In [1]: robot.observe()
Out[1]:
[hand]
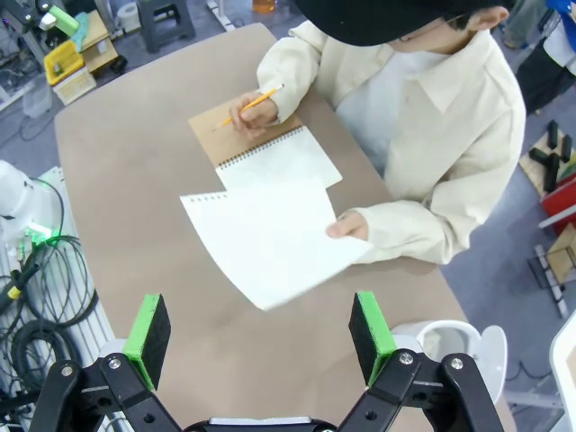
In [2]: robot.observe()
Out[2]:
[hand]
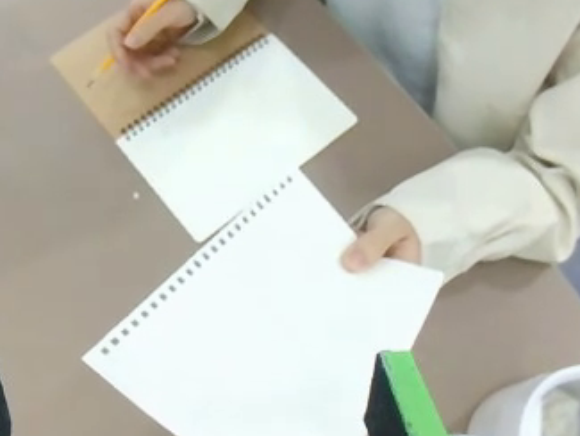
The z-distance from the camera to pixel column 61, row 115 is 2.1 ft.
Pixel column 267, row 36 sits 2.3 ft from the camera.
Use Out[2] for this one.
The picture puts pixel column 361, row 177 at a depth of 2.1 ft.
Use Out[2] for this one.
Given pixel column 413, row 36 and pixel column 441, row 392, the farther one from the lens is pixel column 413, row 36.
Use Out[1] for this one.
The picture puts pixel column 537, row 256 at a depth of 5.1 ft.
